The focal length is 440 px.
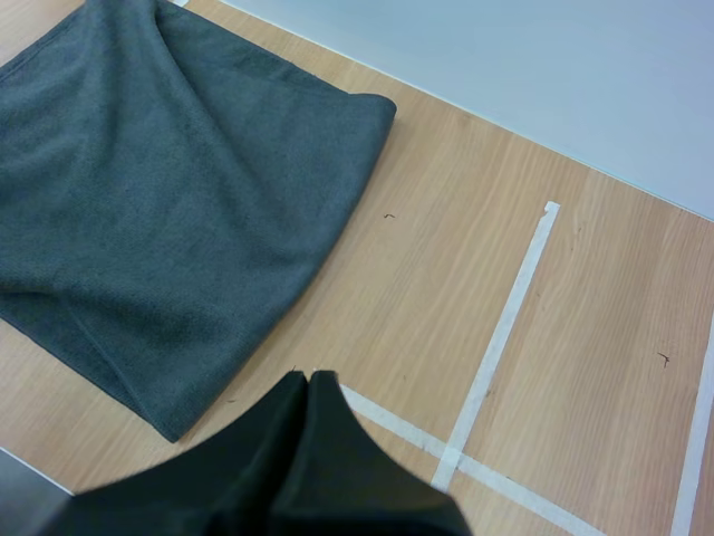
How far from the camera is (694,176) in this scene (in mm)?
410

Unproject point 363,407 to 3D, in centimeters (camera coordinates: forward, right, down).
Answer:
(32.4, 0.2, 10.1)

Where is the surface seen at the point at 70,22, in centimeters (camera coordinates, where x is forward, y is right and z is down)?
(44.6, -30.0, -25.7)

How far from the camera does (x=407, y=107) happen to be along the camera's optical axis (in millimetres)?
434

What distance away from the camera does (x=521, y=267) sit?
0.375 m

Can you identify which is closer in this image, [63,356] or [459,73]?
[63,356]

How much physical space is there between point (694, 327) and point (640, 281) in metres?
0.055

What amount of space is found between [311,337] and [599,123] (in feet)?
1.168

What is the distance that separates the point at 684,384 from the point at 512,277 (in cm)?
15.8

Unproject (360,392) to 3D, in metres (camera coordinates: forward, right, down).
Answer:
(0.328, 0.000, 0.092)

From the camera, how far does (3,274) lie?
34.4 cm

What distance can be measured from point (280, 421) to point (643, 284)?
391 millimetres

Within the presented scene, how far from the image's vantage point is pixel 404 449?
314 millimetres

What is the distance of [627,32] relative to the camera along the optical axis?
48.4 centimetres

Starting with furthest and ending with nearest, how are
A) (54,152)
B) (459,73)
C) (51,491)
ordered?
(459,73), (54,152), (51,491)

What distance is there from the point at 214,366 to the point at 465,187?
0.874ft

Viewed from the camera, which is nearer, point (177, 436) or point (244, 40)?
point (177, 436)

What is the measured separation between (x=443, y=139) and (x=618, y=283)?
0.673 feet

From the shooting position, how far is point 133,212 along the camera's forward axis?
36.8 centimetres

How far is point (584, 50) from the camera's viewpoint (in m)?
0.470

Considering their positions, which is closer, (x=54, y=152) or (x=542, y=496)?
(x=542, y=496)

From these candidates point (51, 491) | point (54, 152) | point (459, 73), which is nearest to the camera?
point (51, 491)

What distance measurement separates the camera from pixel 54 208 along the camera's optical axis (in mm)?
367
